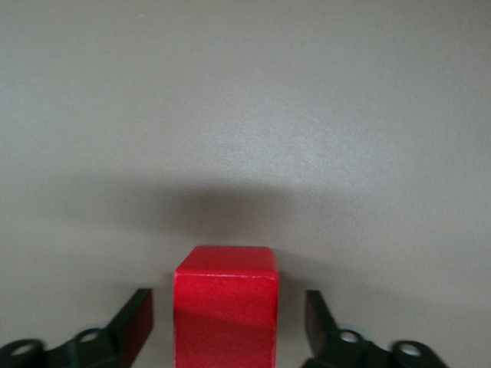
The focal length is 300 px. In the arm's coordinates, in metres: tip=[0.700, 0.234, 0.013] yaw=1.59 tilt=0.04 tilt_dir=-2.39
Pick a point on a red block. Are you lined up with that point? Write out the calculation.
Red block: pixel (225, 303)
Spot straight below the gripper: (229, 299)
Offset right in the picture ≈ 0.001 m
Offset up in the picture ≈ 0.010 m
Picture right, in the arm's axes = (cos(yaw), sin(yaw)) = (cos(1.59), sin(1.59)) = (-0.019, 1.000)
Picture up, in the arm's axes = (-sin(yaw), cos(yaw)) = (-1.000, -0.019)
Move = offset right · picture right + offset up · picture up = 0.001 · (-0.019, 1.000) + 0.010 · (-1.000, -0.019) = (-0.010, 0.001) m
New position = tip + move = (0.700, 0.234) + (-0.010, 0.001) = (0.690, 0.235) m
Length of the move = √((-0.010)² + 0.001²) = 0.010 m
Lined up (within 0.02 m)? 0.010 < 0.02, so yes
